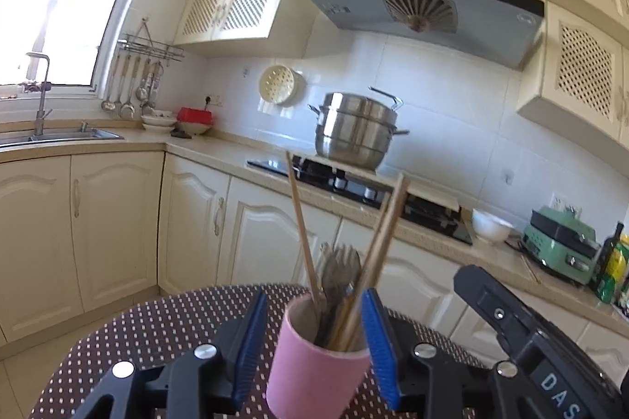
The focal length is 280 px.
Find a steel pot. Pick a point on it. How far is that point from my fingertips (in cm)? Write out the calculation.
Where the fingertips would meet: pixel (311, 299), depth ≈ 13.1 cm
Steel pot: pixel (355, 131), depth ≈ 90.7 cm
Ahead = object depth − fingertip depth = 90.7 − 13.1 = 77.6 cm
Right of the fingertips ≈ 14.5 cm
Down from the fingertips ≈ -35.3 cm
Distance = √(ahead² + right² + down²) = √(77.6² + 14.5² + (-35.3)²) = 86.5 cm
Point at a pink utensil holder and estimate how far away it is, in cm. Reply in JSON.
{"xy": [311, 382], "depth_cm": 18.9}
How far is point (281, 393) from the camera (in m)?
0.207
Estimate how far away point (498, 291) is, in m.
0.108
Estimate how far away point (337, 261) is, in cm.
24.0
